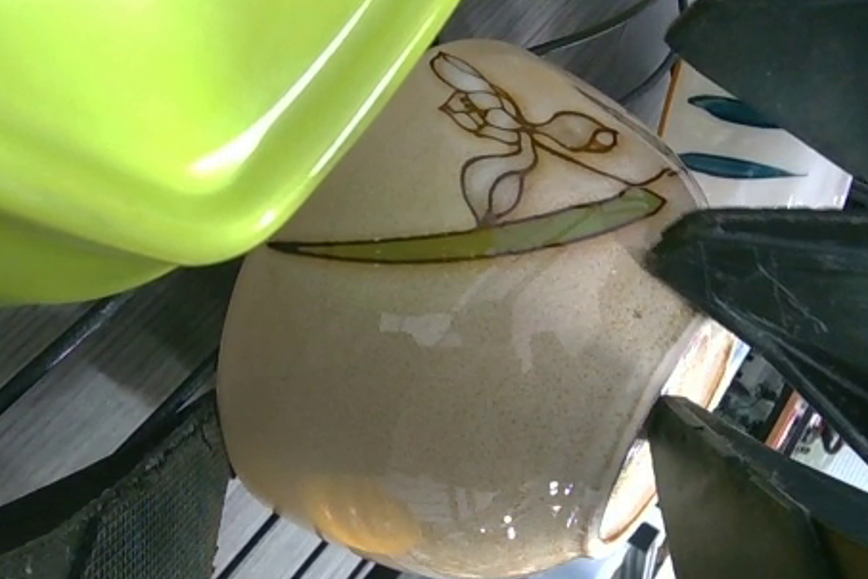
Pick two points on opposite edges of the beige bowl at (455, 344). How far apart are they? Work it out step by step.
Actual size ≈ 9.0 cm
Edges: (350, 545), (613, 104)
Size in pixels = √((613 - 350)² + (545 - 104)²) = 513 px
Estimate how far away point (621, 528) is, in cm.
13.4
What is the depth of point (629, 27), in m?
0.265
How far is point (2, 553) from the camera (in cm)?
7.1
